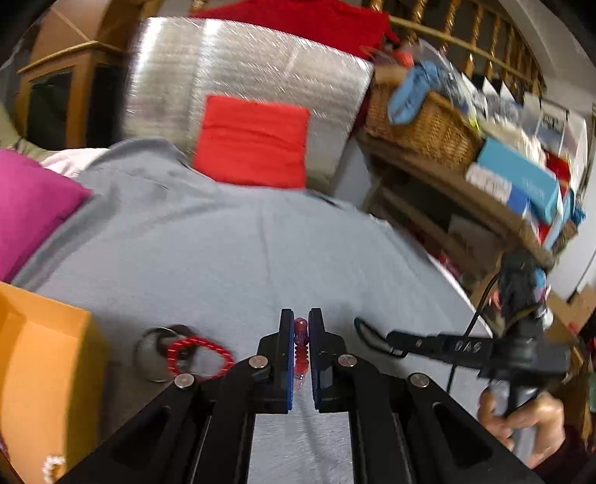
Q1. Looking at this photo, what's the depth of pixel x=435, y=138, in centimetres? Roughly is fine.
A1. Maybe 60 centimetres.

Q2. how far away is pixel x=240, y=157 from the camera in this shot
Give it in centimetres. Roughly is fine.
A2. Estimated at 72 centimetres.

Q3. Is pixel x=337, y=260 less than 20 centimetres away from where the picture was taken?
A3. No.

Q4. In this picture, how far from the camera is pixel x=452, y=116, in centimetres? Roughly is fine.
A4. Around 54 centimetres.

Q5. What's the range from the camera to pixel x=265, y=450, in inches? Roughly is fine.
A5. 6 inches from the camera.

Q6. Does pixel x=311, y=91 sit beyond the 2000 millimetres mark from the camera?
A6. No.

